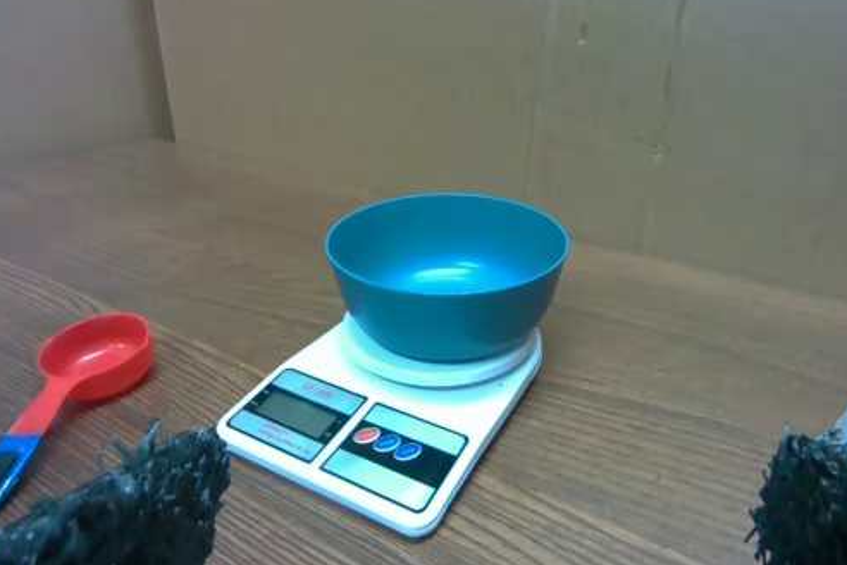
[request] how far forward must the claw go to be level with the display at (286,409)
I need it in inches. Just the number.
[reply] 8.0
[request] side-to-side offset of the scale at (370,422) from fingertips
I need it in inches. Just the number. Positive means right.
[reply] -3.2
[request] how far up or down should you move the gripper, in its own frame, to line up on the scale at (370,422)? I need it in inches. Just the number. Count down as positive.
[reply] 6.3
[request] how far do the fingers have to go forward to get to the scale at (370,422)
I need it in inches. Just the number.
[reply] 7.6
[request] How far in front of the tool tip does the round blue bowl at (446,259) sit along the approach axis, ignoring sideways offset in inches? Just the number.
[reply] 13.9
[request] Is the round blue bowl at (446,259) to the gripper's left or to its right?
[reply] left
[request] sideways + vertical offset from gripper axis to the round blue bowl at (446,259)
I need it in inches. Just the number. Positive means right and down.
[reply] -1.9, 4.9
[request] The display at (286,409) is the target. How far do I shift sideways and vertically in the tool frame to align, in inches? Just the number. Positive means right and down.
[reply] -5.3, 6.2
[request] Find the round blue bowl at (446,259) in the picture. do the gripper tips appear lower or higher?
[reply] lower
